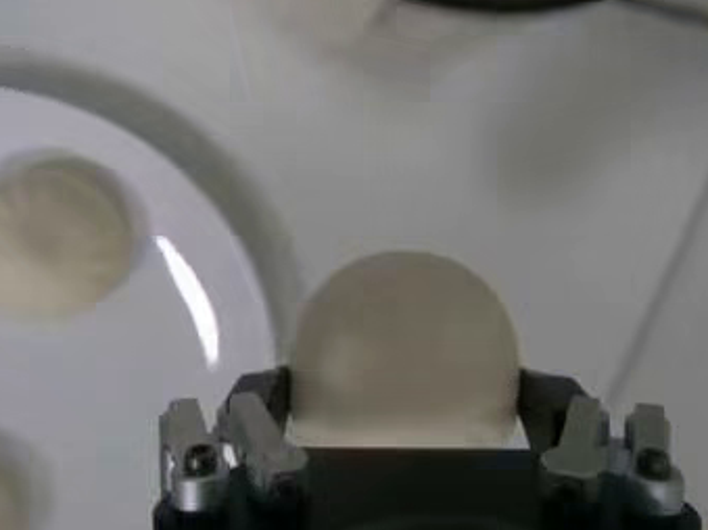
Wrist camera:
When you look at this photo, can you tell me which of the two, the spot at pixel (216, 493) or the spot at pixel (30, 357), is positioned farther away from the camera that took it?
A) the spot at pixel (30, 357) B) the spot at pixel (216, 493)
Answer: A) the spot at pixel (30, 357)
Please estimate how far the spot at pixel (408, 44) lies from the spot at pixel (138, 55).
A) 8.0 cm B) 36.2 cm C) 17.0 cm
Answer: C) 17.0 cm
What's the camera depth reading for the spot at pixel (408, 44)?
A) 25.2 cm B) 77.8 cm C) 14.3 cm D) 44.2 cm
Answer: D) 44.2 cm
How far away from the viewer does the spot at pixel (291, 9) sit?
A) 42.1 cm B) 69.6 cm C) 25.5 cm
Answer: A) 42.1 cm
